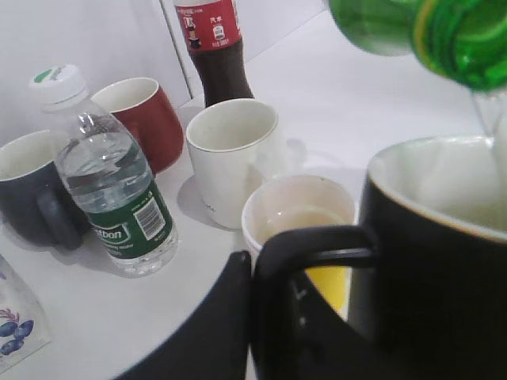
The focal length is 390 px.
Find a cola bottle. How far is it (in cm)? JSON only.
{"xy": [218, 47], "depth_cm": 41.1}
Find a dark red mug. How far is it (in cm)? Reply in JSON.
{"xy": [139, 119], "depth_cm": 41.5}
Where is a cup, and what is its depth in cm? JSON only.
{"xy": [436, 261], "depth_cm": 7.7}
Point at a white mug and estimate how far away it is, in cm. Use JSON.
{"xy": [234, 162], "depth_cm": 31.3}
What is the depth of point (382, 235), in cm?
8.8
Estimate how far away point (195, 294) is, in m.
0.31
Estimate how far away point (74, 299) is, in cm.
32.6
